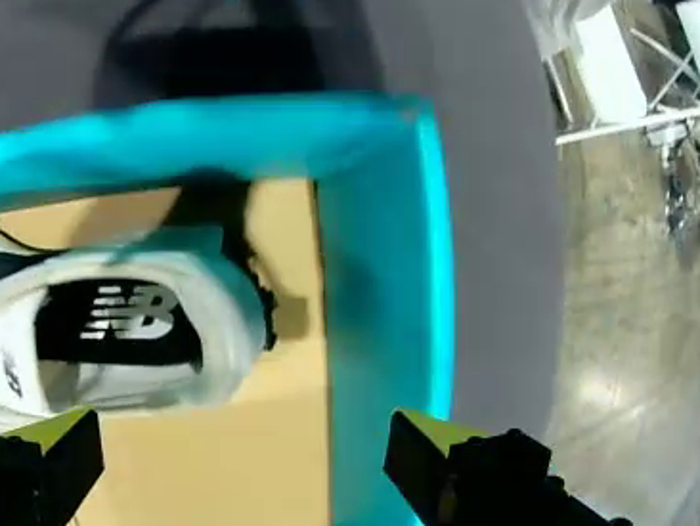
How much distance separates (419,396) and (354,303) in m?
0.07

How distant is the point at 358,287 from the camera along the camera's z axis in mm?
204

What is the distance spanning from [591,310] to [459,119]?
1.58 meters

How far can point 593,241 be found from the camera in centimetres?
146.3

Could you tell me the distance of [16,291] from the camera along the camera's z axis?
122 millimetres

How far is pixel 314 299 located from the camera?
0.26m

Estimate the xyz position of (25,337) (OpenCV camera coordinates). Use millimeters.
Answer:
(-119, 29, 114)

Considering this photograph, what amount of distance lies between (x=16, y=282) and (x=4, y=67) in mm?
182

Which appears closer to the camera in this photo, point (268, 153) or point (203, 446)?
point (268, 153)

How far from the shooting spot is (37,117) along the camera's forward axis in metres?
0.19

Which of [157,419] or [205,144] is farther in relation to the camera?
[157,419]

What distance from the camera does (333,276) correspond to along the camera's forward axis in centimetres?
24.4

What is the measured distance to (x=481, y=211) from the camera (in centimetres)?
30.6

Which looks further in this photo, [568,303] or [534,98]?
[568,303]

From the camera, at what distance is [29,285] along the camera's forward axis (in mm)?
124

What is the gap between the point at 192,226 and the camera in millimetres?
230

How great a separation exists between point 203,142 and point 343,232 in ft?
0.34

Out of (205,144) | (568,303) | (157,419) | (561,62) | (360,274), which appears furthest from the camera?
(568,303)

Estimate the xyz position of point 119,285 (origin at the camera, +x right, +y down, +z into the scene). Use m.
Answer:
(-0.117, 0.012, 0.183)

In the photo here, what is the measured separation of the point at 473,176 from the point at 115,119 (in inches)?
10.32

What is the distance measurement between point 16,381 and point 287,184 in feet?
0.62

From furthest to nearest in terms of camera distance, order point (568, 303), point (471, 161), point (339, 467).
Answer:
point (568, 303), point (471, 161), point (339, 467)

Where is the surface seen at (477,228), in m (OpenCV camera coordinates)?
(0.101, -0.026, 0.306)
